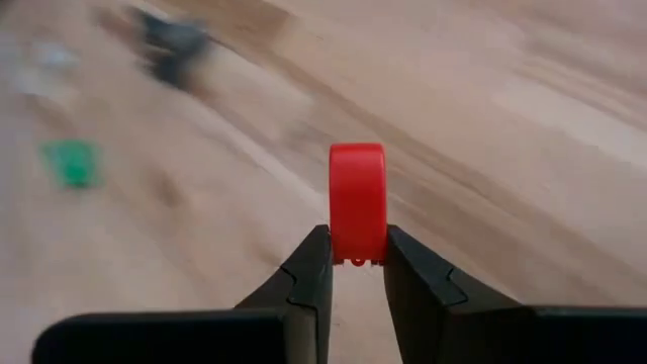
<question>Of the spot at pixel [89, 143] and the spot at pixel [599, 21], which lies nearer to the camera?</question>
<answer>The spot at pixel [599, 21]</answer>
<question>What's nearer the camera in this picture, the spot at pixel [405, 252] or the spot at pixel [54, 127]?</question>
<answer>The spot at pixel [405, 252]</answer>
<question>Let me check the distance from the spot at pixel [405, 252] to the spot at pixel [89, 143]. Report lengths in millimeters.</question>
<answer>Around 311 mm</answer>
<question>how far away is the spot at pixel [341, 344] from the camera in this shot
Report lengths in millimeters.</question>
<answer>Around 166 mm</answer>
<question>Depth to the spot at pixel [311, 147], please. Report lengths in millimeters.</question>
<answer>Around 198 mm</answer>
